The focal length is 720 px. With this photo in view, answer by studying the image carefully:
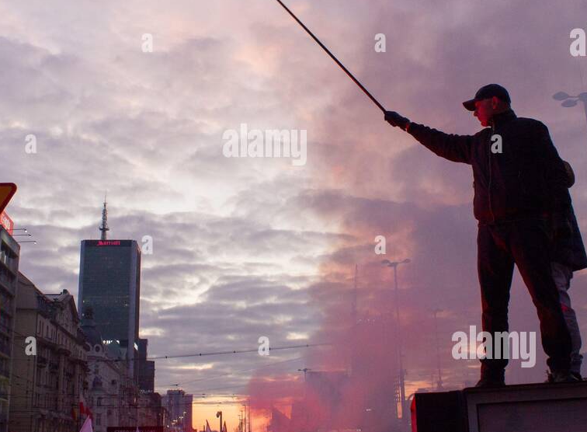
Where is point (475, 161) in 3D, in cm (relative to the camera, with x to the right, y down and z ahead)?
(155, -47, 615)

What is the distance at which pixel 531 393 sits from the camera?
190 inches

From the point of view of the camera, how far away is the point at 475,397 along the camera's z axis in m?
4.86

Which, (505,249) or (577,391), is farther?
(505,249)

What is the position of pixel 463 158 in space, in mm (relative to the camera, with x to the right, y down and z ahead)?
(1499, -510, 6381)

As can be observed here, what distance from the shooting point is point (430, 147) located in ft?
21.5

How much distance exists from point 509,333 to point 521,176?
1241 mm

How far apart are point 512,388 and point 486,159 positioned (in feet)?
6.54

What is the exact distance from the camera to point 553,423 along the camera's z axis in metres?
4.81

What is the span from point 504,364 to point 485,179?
5.03ft

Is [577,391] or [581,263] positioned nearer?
[577,391]

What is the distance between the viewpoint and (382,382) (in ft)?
77.5

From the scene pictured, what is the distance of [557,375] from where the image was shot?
5.40 metres

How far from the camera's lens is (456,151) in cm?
640

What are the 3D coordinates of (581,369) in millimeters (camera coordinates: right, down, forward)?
(2339, 1239, 5981)

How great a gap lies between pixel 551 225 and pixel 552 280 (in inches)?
17.3

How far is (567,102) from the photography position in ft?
98.2

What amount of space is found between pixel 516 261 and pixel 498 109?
1.33 m

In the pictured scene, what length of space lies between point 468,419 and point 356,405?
2036cm

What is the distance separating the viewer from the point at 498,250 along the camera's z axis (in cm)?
593
